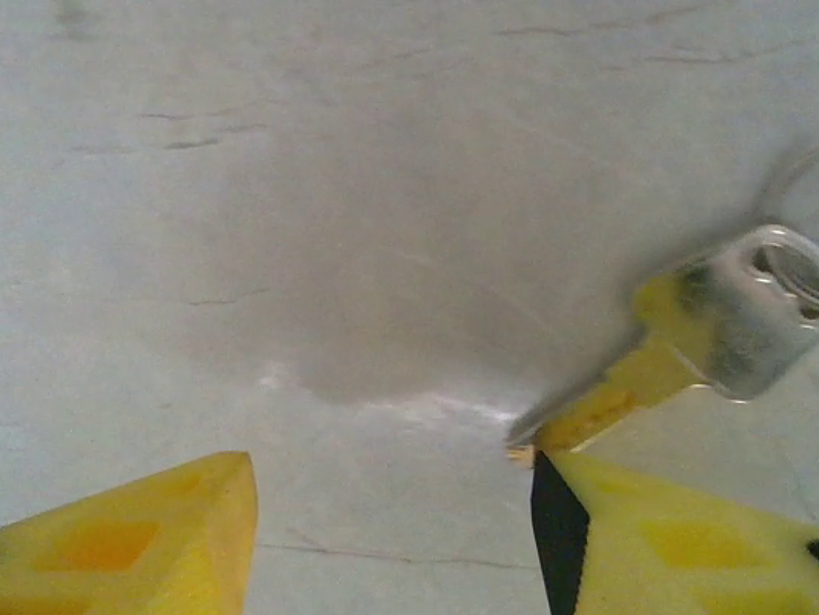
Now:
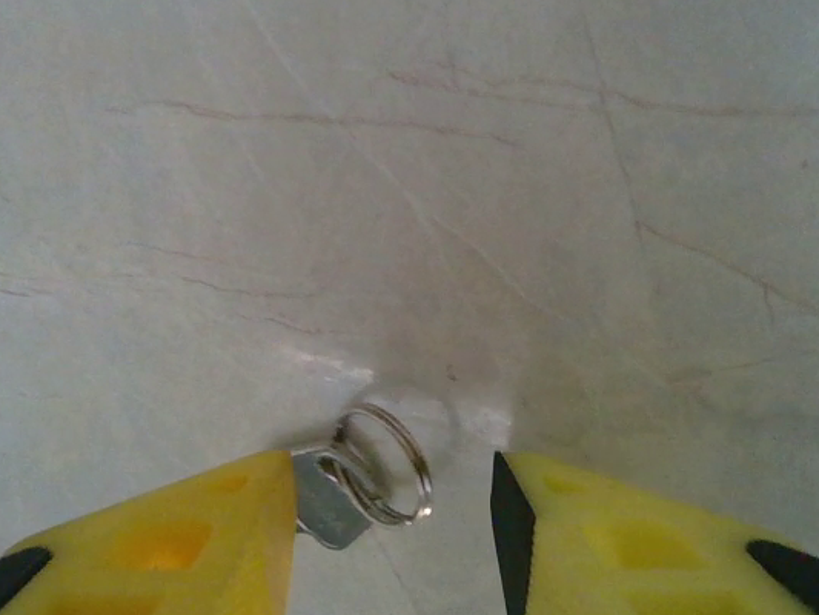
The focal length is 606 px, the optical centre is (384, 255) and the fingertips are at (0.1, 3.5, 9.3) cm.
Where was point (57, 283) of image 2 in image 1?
[271, 106]
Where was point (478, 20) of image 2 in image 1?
out of view
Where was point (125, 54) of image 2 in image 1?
out of view
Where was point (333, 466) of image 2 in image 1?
[768, 262]
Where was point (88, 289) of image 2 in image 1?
[326, 101]
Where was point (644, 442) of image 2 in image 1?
out of view
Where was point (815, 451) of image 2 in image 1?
out of view
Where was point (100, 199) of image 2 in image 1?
out of view
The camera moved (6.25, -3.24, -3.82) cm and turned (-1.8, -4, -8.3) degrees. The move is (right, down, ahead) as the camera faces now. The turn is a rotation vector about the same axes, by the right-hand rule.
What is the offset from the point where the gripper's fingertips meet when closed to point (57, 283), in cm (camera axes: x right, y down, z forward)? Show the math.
Match in image 1: (271, 106)
Lens distortion: small
Corrected for the turn = (271, 106) rotated by (1.8, 4, 8.3) degrees = (337, 75)
Disparity in x = 337 - 57 = 280 px
Pixels from centre = 337 - 384 = -47 px
Depth = (focal length · move right - pixels from centre · move ahead) / disparity = (606 · 6.25 - (-47) · (-3.82)) / 280 = (3787.5 - 179.54) / 280 = 3607.96 / 280 = 12.9 cm
Right of the camera = (x - centre x) · depth / focal length = (57 - 384) · 12.9 / 606 = -7.0 cm
Down from the camera = (y - centre y) · depth / focal length = (283 - 255) · 12.9 / 606 = 0.6 cm
Offset = (right, down, depth) - fingertips = (-7.0, 0.6, 12.9) - (0.1, 3.5, 9.3) = (-7.1, -2.9, 3.6) cm
Between the fingers? no
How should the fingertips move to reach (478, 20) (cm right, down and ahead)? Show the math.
Match in image 1: out of view, so can't triangulate
Estimated depth ≈ 8.0 cm
Right of the camera = (x - centre x) · depth / focal length = (478 - 384) · 8.0 / 606 = 1.2 cm
Down from the camera = (y - centre y) · depth / focal length = (20 - 255) · 8.0 / 606 = -3.1 cm
Offset = (right, down, depth) - fingertips = (1.2, -3.1, 8.0) - (0.1, 3.5, 9.3) = (1.1, -6.6, -1.3) cm
Between the fingers? no
